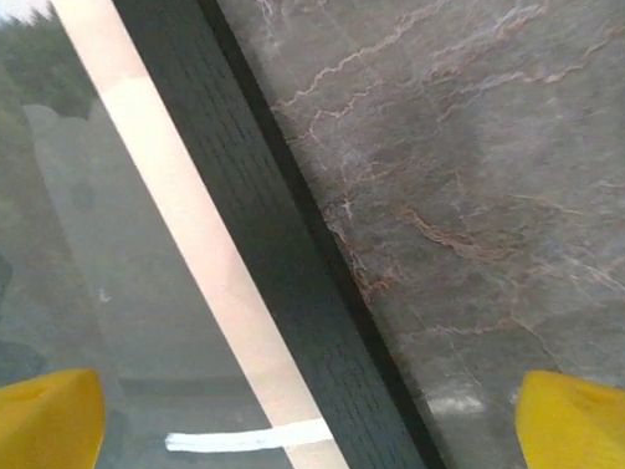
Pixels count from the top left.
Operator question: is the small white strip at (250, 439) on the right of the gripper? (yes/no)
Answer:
no
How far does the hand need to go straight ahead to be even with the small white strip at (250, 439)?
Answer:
roughly 3.9 cm
